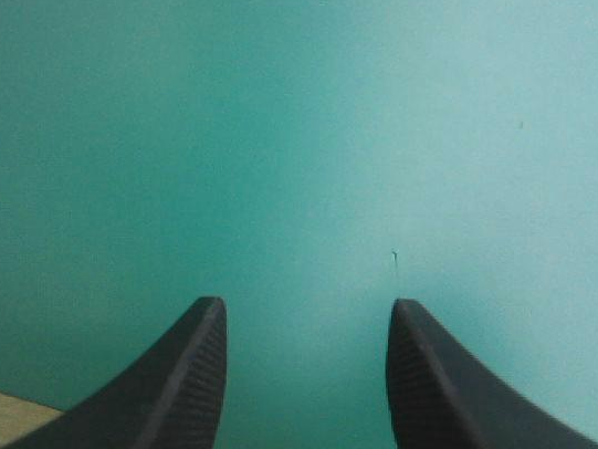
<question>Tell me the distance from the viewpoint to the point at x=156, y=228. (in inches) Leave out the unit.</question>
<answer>12.1</answer>
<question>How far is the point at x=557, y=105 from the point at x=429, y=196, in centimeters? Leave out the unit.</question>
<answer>7.4</answer>
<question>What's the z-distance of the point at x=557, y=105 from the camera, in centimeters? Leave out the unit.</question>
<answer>26.1</answer>
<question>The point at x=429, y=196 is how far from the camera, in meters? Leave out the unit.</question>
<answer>0.271</answer>
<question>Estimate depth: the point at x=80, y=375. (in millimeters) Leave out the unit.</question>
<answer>308</answer>
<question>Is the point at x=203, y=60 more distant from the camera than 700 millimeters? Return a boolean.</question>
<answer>false</answer>
